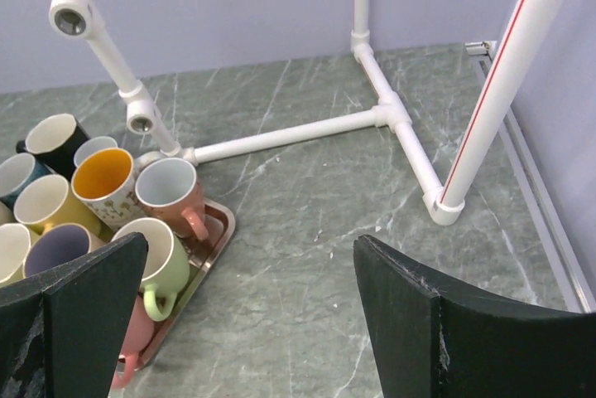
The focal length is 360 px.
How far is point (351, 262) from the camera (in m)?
0.474
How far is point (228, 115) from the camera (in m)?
0.668
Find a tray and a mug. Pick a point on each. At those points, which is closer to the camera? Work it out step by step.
Tray: pixel (204, 250), depth ≈ 52.0 cm
Mug: pixel (167, 269), depth ≈ 42.2 cm
Compare the depths: 42.2 < 52.0
Closer: mug
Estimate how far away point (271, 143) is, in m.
0.593
